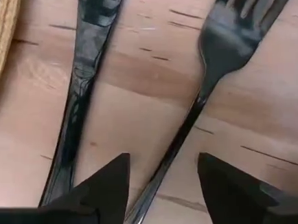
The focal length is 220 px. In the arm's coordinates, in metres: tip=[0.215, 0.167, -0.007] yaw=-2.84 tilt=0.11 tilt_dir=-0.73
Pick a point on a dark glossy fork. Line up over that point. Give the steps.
Dark glossy fork: at (210, 86)
Going straight down, the gripper lands at: (163, 156)
Error right in the picture: about 0.021 m
Error up in the picture: about 0.035 m
Picture right, in the arm's axes = (cos(yaw), sin(yaw)) = (cos(-2.84), sin(-2.84)) = (-0.955, -0.297)
Picture up, in the arm's axes = (-sin(yaw), cos(yaw)) = (0.297, -0.955)
Move = error right * picture right + error up * picture up = 0.021 * (-0.955, -0.297) + 0.035 * (0.297, -0.955) = (-0.010, -0.040) m
Goal = tip + move = (0.215, 0.167) + (-0.010, -0.040) = (0.205, 0.127) m
Distance to move = sqrt((-0.010)^2 + (-0.040)^2) = 0.041 m
Lined up before the move (within 0.02 m)? 0.041 >= 0.02, so no
